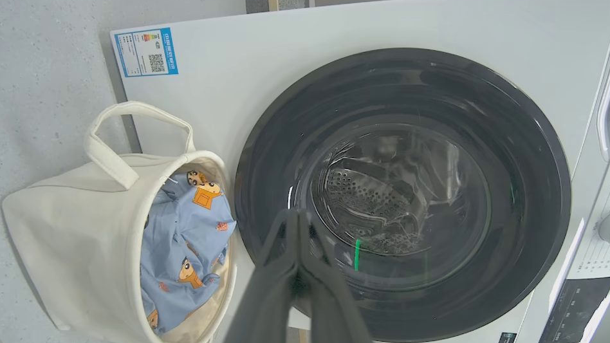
**What is the true 3D distance from the point at [55, 289] to the point at [90, 241]? Answer in a sentence.**
It comes to 12.2 cm.

**Can you see whether the point at [56, 333] or the point at [90, 241] is farther from the camera? Answer in a sentence.**
The point at [56, 333], it's more distant.

**In three-dimensional space, how far apart are the point at [28, 301] and the point at [38, 338]? Tell me briefly.**
Estimated: 7.5 cm.

**am i right that the point at [28, 301] is further from camera than the point at [61, 259]**
yep

**Find the real distance, not the image one, between the point at [61, 259] and the point at [56, 333]. Tell me briefly.**
Close to 26.0 cm.

